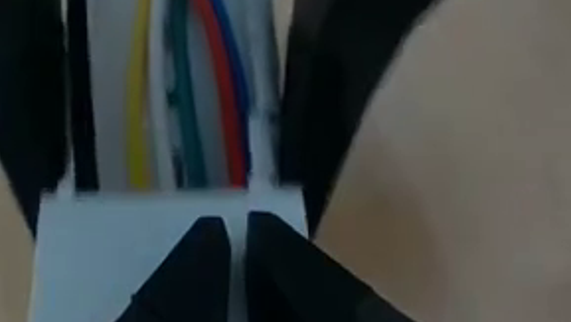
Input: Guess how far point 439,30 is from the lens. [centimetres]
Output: About 22.1 centimetres.
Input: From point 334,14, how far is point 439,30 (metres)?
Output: roughly 0.109 metres
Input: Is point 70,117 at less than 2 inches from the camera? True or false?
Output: False.
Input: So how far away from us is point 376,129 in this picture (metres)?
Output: Estimated at 0.199 metres.
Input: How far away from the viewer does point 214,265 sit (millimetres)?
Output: Roughly 84 millimetres from the viewpoint.
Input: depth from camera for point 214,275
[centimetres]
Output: Close to 8.1 centimetres.
